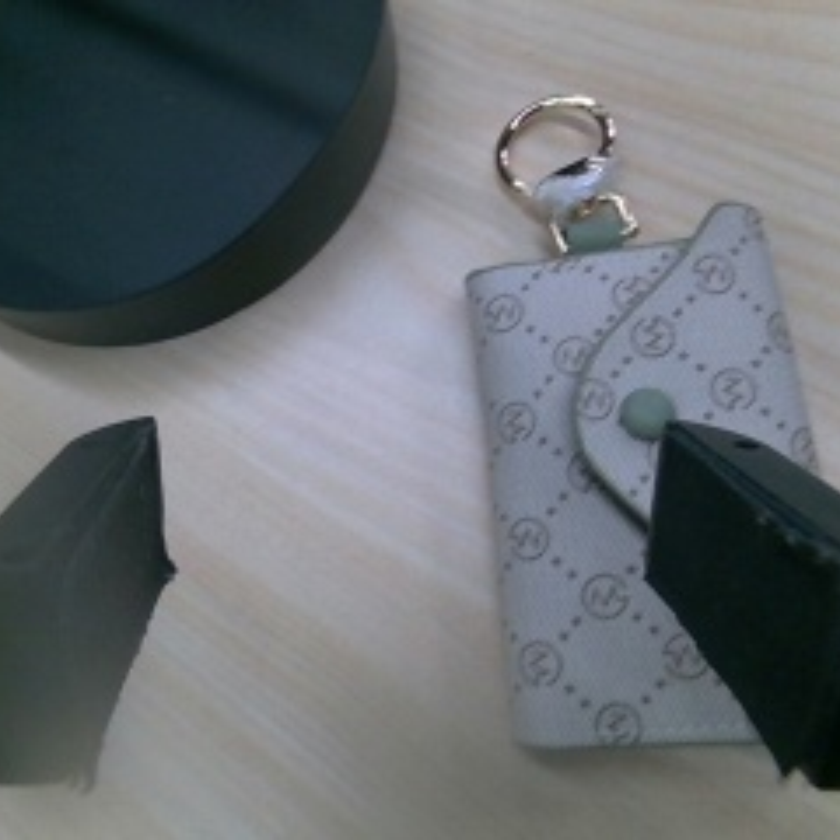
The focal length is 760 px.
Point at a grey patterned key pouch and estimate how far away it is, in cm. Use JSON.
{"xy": [631, 337], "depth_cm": 15.0}
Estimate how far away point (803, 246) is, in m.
0.174
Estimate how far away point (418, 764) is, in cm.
16.5
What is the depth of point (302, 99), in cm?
20.4
